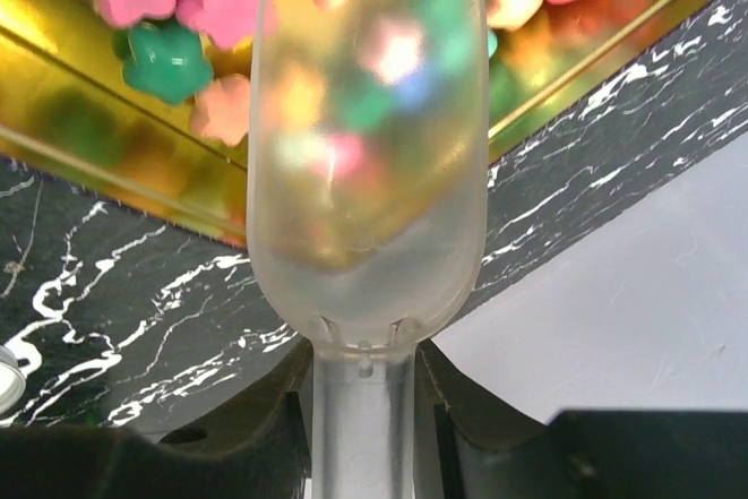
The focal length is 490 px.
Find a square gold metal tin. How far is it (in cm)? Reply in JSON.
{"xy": [6, 65], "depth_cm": 10.9}
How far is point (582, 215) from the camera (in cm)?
43.3
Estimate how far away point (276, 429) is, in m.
0.08
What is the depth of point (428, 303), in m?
0.11
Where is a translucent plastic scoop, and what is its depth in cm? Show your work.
Location: (369, 157)
Endpoints: (255, 271), (476, 271)
Span in the image = 476 - 255 = 221 px
Physical span ~ 5.2 cm
Depth = focal length * physical span / span in the image = 490 * 5.2 / 221 = 11.5 cm
